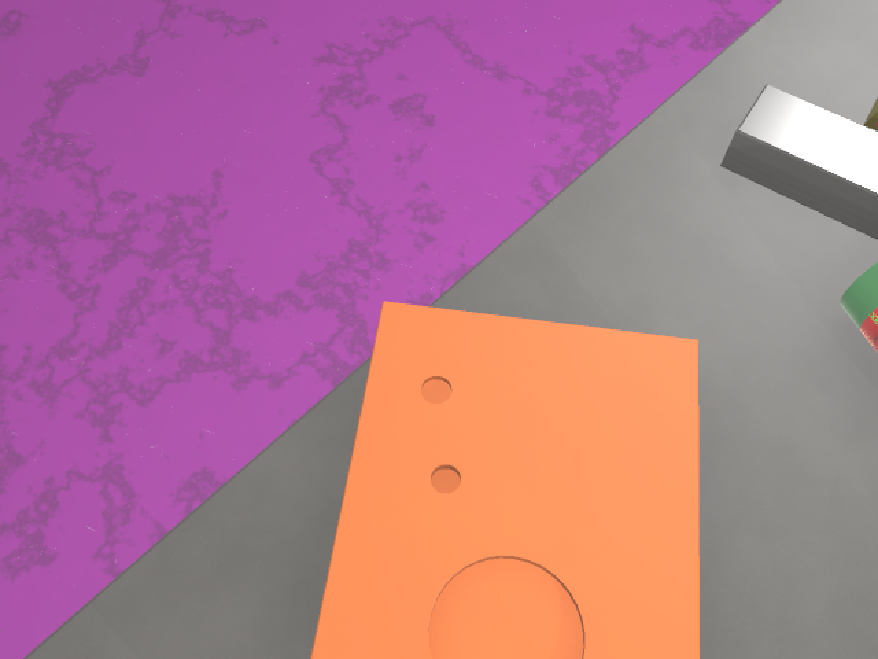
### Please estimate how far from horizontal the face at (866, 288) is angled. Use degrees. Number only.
73

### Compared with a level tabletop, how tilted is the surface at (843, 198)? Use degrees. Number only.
90

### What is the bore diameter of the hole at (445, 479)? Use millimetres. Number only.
11

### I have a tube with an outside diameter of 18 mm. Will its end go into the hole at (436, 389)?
nope

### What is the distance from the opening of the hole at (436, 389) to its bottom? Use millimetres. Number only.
3

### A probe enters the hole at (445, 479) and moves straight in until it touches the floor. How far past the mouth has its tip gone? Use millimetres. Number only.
4

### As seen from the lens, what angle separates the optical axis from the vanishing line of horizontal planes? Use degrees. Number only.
61

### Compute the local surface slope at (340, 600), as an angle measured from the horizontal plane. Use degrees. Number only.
0

